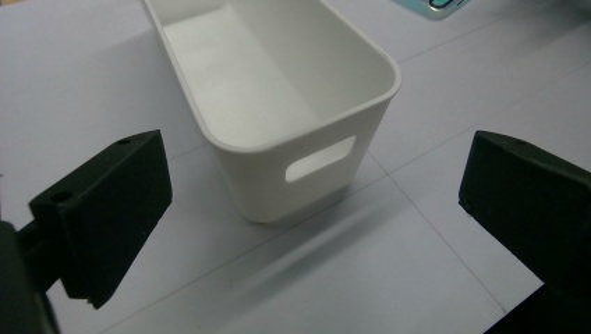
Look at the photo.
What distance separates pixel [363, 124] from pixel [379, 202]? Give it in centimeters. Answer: 8.5 centimeters.
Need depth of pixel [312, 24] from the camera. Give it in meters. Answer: 0.195 meters.
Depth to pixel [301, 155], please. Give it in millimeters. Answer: 137 millimeters.
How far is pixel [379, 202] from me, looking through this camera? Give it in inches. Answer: 8.3 inches.
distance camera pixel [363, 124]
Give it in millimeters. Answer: 145 millimeters.
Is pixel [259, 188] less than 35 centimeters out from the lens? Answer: Yep.
